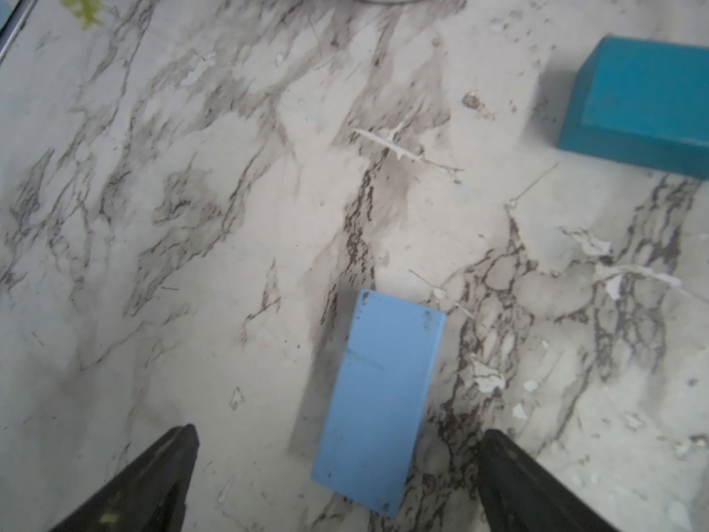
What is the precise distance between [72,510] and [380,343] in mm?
153

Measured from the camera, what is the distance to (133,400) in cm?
12.2

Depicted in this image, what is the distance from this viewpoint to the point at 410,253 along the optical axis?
0.115 meters

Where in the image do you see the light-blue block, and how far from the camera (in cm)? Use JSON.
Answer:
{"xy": [383, 386], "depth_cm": 9.6}

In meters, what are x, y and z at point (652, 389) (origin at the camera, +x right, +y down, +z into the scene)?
(0.092, 0.036, 0.100)

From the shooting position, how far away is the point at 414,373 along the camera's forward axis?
0.095 m

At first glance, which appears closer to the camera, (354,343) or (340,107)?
(354,343)

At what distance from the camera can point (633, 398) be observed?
0.329ft

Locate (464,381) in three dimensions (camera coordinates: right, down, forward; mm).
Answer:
(38, 37, 107)

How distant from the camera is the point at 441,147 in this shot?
0.120 meters

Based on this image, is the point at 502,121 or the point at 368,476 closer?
the point at 368,476

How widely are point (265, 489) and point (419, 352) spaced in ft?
0.257

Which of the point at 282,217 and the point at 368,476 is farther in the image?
the point at 282,217

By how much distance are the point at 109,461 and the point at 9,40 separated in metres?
0.234

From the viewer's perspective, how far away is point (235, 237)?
0.126m

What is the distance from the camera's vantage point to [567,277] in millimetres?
107

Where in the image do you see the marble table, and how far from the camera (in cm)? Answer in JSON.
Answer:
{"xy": [86, 275], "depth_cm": 13.4}

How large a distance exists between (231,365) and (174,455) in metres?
0.041

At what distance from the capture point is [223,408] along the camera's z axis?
0.383ft
